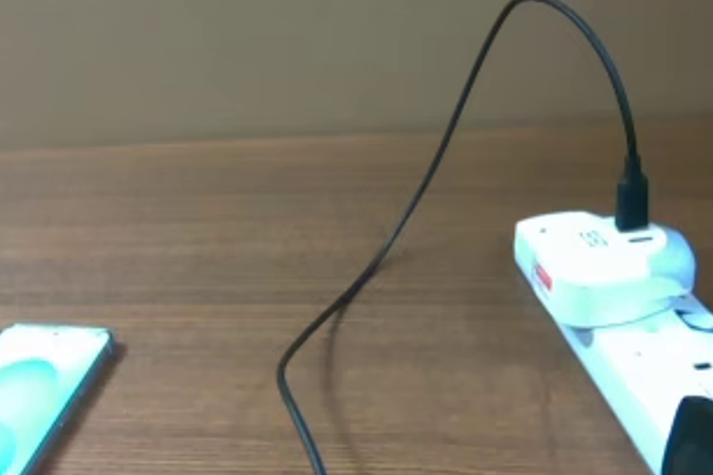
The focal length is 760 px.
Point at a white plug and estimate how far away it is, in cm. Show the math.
Location: (606, 273)
Edge pixels: (605, 217), (605, 324)
Apparent size = 324 - 217 = 107 px
Physical size ≈ 5.2 cm
Distance = focal length · physical size / apparent size = 760 · 5.2 / 107 = 36.9 cm
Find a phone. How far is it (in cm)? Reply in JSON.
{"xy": [22, 385], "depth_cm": 37.9}
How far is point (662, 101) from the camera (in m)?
0.613
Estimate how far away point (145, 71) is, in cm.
64.0
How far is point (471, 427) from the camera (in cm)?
33.7
